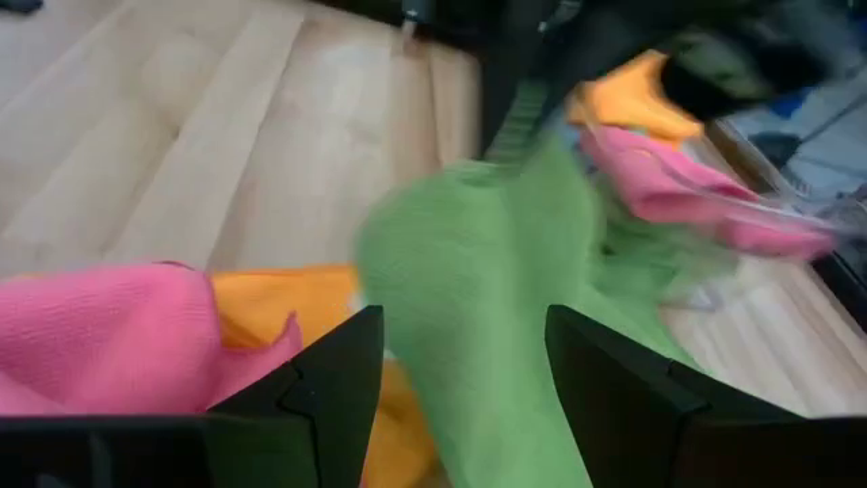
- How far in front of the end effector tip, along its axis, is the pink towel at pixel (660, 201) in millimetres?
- 164 millimeters
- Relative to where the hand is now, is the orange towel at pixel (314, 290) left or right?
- left
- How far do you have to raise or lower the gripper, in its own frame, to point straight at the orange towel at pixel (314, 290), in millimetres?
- down: 51 millimeters
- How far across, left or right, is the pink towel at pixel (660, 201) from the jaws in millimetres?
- right: 130 millimeters
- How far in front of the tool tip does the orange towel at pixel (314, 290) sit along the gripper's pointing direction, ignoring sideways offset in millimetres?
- 120 millimeters
